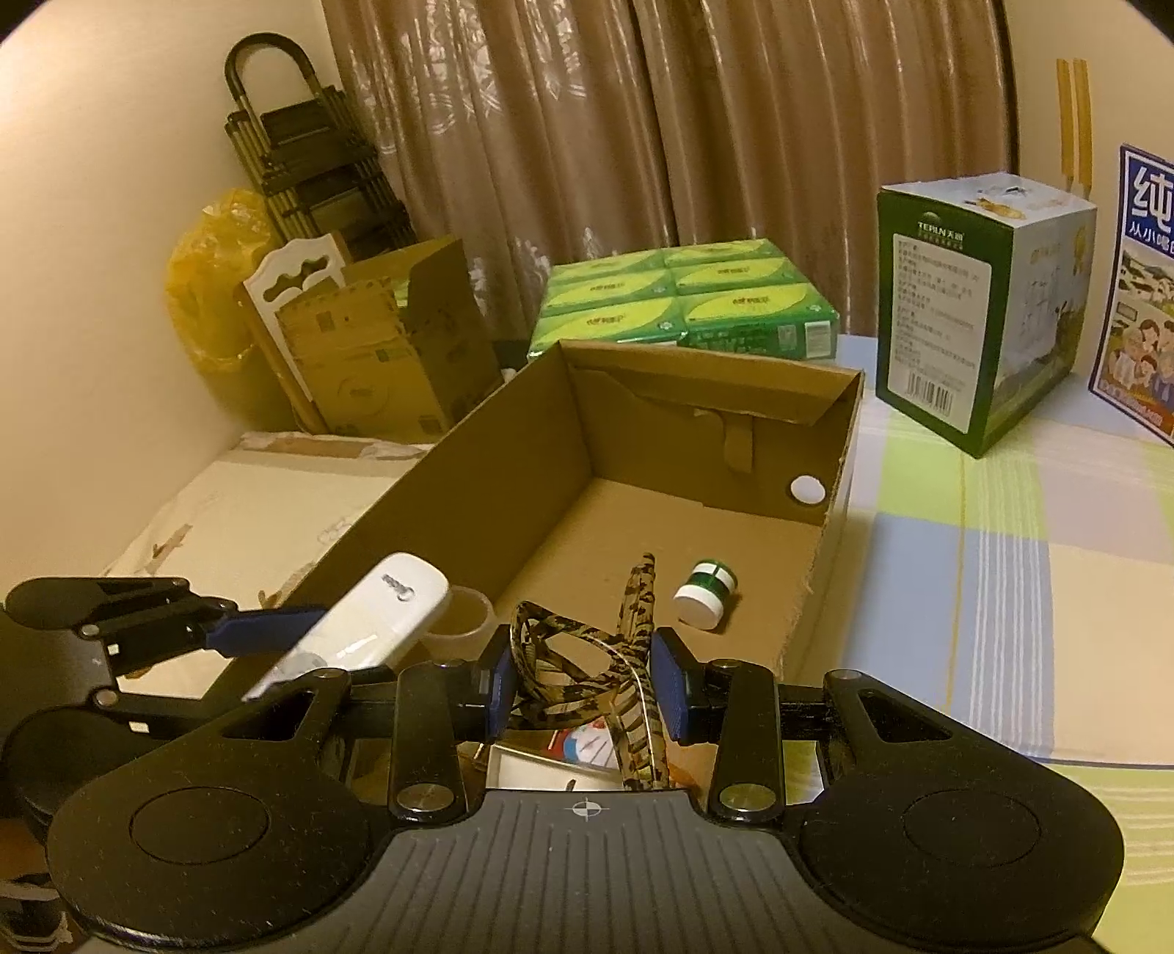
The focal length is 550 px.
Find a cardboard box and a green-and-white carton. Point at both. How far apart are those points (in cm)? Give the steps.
Cardboard box: at (776, 319), depth ≈ 41.1 cm
Green-and-white carton: at (654, 319), depth ≈ 44.4 cm
Offset across the image ≈ 9.8 cm
Depth offset = 44.4 − 41.1 = 3.3 cm
Distance = √(offset across the image² + depth offset²) = √(9.8² + 3.3²) = 10.3 cm
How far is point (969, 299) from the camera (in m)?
0.311
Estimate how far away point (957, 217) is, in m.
0.284
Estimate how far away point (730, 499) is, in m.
0.387
